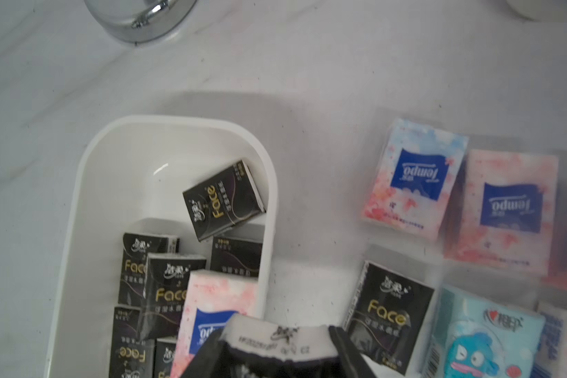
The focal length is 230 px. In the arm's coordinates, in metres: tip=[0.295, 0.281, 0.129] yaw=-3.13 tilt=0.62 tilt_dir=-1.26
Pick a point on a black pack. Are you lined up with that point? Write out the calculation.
Black pack: at (279, 377)
Spot straight below the gripper: (280, 340)
Error right in the image ≈ 0.006 m
Error up in the image ≈ 0.001 m
Image right, in the arm's axes = (cos(yaw), sin(yaw)) = (cos(-3.13), sin(-3.13)) = (-1.000, -0.012)
Image up, in the arm's axes = (-sin(yaw), cos(yaw)) = (0.012, -1.000)
Move = error right · image right + error up · image up = 0.006 · (-1.000, -0.012) + 0.001 · (0.012, -1.000) = (-0.006, -0.001) m
Goal = tip + move = (0.295, 0.281) + (-0.006, -0.001) = (0.289, 0.280) m
Distance to move = √((-0.006)² + (-0.001)²) = 0.006 m
Lined up (within 0.02 m)? 0.006 < 0.02, so yes
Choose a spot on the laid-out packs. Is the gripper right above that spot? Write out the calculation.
Laid-out packs: at (500, 212)
Spot straight below the gripper: (280, 340)
Error right in the image ≈ 0.134 m
Error up in the image ≈ 0.055 m
Image right, in the arm's axes = (cos(yaw), sin(yaw)) = (cos(-3.13), sin(-3.13)) = (-1.000, -0.012)
Image up, in the arm's axes = (-sin(yaw), cos(yaw)) = (0.012, -1.000)
Move = error right · image right + error up · image up = 0.134 · (-1.000, -0.012) + 0.055 · (0.012, -1.000) = (-0.133, -0.057) m
Goal = tip + move = (0.295, 0.281) + (-0.133, -0.057) = (0.162, 0.224) m
Distance to move = √((-0.133)² + (-0.057)²) = 0.145 m
Lined up (within 0.02 m)? 0.145 ≥ 0.02, so no
